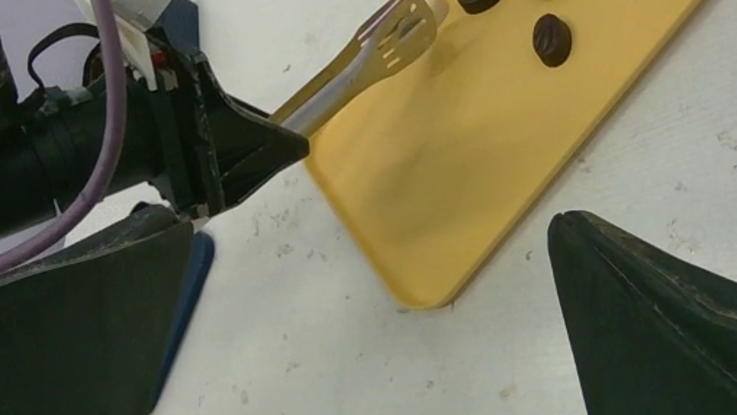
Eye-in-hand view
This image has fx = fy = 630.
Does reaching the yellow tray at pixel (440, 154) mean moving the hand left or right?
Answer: The yellow tray at pixel (440, 154)? right.
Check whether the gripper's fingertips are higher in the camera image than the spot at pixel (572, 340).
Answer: Yes.
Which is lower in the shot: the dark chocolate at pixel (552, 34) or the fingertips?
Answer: In the shot, the fingertips appear lower than the dark chocolate at pixel (552, 34).
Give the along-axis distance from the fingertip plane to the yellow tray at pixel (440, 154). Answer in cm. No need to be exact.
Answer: About 21 centimeters, forward only.
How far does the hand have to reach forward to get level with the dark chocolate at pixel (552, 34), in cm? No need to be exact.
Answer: 24 centimeters along the approach axis.
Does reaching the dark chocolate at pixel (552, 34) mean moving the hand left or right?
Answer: Should be right.
